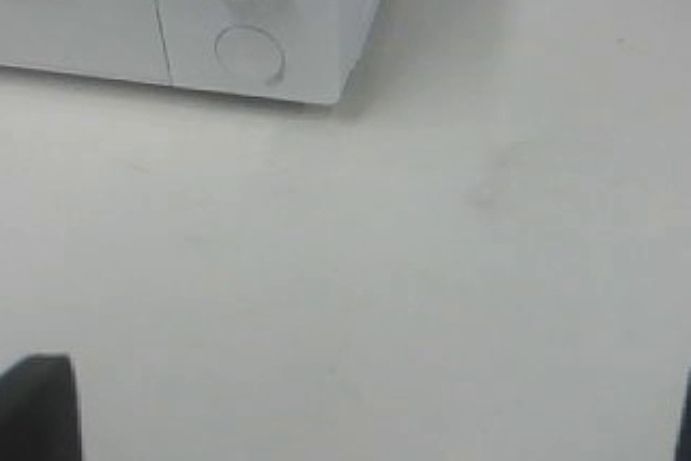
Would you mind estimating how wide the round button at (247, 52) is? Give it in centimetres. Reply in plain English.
The real width of the round button at (247, 52) is roughly 3.7 cm.
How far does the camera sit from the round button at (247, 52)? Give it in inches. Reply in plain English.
Looking through the camera, the round button at (247, 52) is about 21.7 in away.
